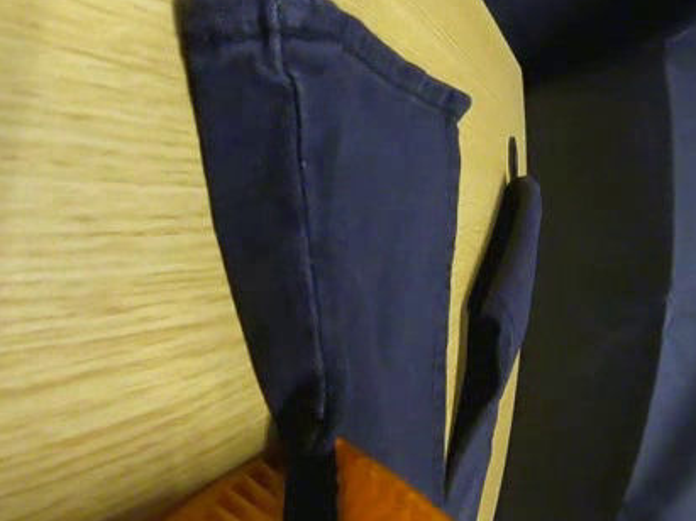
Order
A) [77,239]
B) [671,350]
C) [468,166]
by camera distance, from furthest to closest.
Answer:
[671,350]
[468,166]
[77,239]

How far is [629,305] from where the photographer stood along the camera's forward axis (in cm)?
60.9

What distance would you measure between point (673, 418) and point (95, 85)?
73.7 cm

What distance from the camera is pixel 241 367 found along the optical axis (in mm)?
129

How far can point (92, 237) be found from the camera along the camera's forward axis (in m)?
0.086

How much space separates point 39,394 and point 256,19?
0.098m

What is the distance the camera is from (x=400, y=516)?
10.4 cm

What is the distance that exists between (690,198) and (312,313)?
59.2 cm

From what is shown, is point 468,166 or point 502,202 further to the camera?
point 502,202

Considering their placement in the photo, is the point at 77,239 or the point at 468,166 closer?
the point at 77,239

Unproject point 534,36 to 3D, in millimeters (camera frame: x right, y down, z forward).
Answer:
(251, -331, 629)

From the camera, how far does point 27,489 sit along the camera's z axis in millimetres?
73

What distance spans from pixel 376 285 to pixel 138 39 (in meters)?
0.113

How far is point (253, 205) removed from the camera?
12.0 centimetres

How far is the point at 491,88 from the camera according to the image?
16.34 inches

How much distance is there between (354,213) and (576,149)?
0.566m

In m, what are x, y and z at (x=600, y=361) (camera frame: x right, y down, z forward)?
(0.326, 0.151, 0.638)

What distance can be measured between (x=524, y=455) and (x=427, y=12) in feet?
2.249

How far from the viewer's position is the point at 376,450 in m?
0.179

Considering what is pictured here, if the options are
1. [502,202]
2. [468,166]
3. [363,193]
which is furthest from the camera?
[502,202]

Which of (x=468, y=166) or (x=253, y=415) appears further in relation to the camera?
(x=468, y=166)

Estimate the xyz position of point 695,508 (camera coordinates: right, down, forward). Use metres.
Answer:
(0.489, 0.400, 0.571)

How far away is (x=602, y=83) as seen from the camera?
58.8 centimetres
